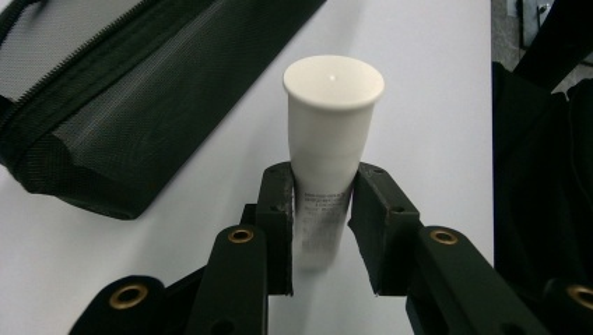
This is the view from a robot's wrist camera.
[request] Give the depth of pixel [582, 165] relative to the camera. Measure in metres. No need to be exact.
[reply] roughly 0.25 m
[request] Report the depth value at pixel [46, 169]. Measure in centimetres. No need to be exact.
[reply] roughly 9 cm
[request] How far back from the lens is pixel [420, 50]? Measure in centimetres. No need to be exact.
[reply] roughly 20 cm
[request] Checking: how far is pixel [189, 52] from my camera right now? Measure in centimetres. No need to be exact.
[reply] roughly 12 cm
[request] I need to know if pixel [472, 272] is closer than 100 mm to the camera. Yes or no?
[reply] yes
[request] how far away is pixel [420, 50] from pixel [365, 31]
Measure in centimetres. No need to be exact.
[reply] roughly 4 cm
